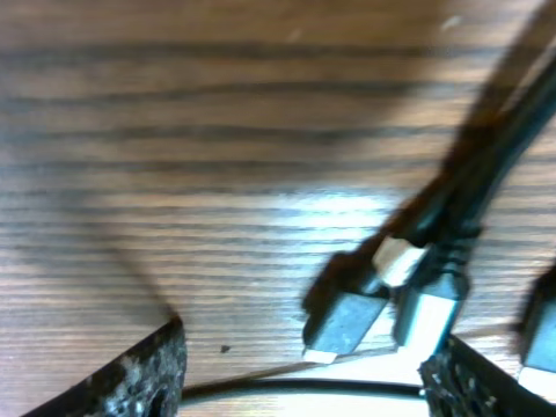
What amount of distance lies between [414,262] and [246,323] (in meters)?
0.047

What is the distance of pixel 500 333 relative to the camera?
91 mm

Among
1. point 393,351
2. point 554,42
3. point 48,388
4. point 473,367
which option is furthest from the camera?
point 48,388

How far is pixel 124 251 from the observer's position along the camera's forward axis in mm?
80

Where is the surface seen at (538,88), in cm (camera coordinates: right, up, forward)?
(3.5, 1.6, 4.8)

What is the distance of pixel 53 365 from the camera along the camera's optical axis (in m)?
0.120

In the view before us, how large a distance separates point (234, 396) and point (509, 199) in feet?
0.345

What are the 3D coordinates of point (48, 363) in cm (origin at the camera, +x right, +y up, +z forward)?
(-6.9, -4.7, 11.9)

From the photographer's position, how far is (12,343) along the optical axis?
0.364ft

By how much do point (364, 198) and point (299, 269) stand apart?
0.023m

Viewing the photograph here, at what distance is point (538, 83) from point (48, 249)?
3.64 inches

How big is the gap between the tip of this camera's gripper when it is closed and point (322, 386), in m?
0.033

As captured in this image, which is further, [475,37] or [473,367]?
[473,367]

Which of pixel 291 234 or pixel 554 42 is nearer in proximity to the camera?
pixel 554 42

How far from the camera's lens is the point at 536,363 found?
3.28 inches

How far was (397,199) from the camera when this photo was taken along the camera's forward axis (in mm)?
64

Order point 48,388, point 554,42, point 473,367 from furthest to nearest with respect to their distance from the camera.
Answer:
point 48,388, point 473,367, point 554,42

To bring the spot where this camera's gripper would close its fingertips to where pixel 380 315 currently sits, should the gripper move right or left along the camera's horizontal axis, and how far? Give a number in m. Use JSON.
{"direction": "right", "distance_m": 0.018}

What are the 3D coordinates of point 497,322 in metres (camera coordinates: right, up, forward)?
(0.054, -0.028, 0.088)

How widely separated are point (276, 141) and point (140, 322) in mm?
66

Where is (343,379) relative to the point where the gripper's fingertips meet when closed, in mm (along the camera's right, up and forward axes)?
(14, -19, 19)

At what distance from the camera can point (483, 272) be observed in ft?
0.250

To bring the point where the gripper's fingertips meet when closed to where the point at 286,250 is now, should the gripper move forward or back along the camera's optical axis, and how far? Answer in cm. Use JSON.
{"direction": "back", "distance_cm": 1.9}

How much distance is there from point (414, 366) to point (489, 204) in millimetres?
64

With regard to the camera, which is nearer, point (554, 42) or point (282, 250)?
point (554, 42)

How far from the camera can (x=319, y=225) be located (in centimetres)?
7.0

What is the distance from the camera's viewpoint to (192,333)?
10.1 cm
